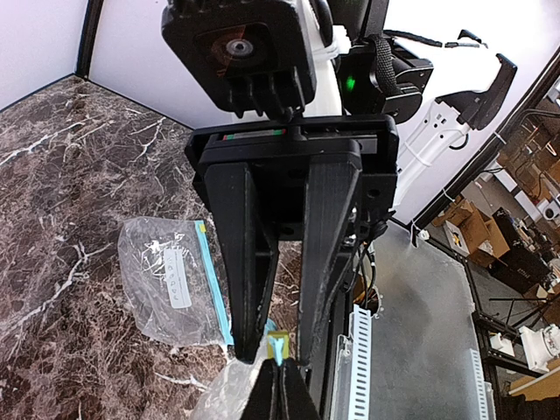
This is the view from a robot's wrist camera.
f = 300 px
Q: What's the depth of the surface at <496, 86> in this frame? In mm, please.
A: 291
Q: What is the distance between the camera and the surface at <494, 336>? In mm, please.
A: 619
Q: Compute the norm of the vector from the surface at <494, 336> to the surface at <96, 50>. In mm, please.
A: 1326
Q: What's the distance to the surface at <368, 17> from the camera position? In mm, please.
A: 154
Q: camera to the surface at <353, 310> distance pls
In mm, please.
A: 496
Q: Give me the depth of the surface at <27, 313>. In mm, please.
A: 257
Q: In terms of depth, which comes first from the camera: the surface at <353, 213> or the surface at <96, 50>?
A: surface at <353, 213>
